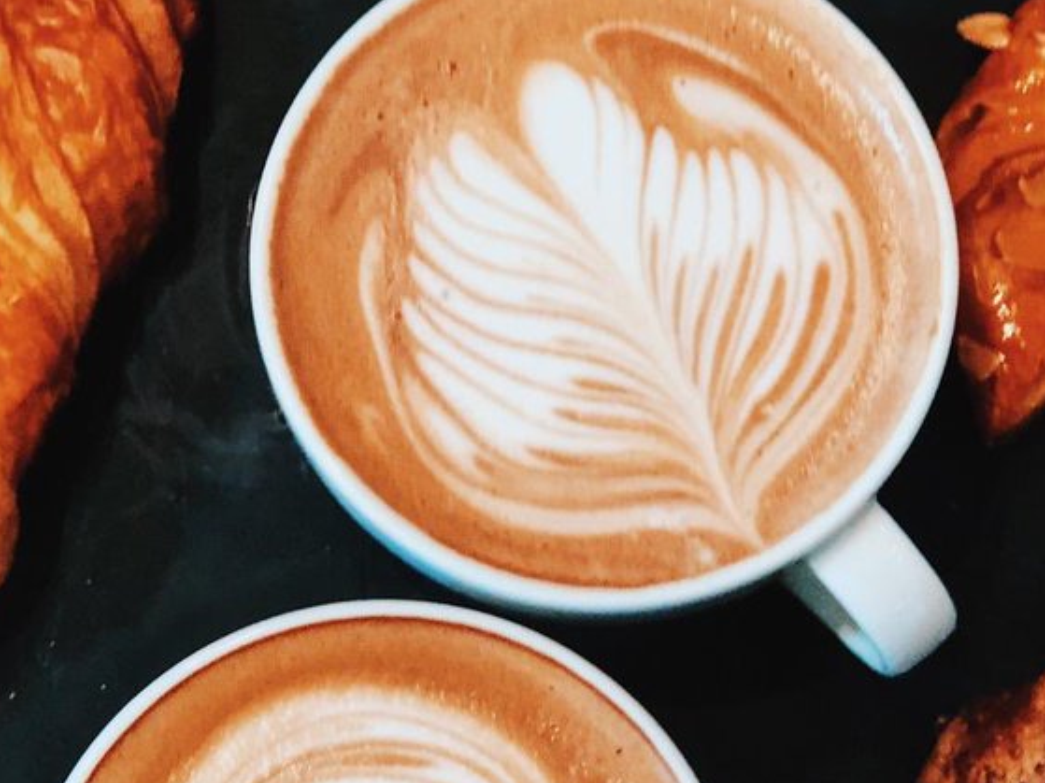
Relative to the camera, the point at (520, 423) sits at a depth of 16.3 inches.
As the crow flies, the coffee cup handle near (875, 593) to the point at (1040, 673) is 2.2 inches.
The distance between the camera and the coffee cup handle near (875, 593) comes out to 16.5 inches.
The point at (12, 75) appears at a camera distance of 17.0 inches.
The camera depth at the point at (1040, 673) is 18.3 inches.
